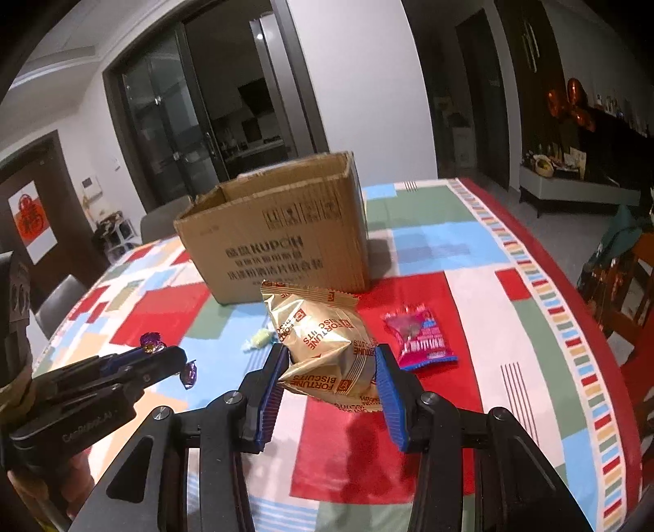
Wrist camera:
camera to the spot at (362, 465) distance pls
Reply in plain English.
Its depth is about 15.7 cm.
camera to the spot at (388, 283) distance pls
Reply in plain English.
Its depth is about 32.0 cm.
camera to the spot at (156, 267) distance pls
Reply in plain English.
Its depth is about 59.5 cm.
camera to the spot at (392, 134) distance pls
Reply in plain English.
Its depth is about 116.7 cm.
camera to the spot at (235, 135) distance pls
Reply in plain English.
Its depth is about 329.4 cm.
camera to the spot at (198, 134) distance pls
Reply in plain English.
Its depth is about 133.3 cm.
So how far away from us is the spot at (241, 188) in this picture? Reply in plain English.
Roughly 38.4 cm from the viewpoint.
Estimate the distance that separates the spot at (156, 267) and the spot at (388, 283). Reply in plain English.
They're about 63.8 cm apart.
